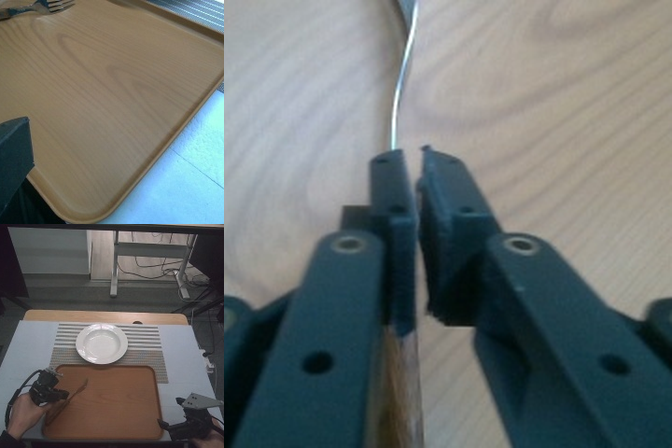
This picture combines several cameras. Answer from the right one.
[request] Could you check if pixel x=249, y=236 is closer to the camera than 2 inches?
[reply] No.
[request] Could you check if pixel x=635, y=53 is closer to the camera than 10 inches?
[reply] Yes.
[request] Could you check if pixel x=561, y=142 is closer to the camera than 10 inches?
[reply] Yes.
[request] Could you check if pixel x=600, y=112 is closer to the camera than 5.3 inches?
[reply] No.
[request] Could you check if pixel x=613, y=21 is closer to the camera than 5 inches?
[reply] No.
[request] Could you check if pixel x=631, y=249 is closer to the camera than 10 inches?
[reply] Yes.
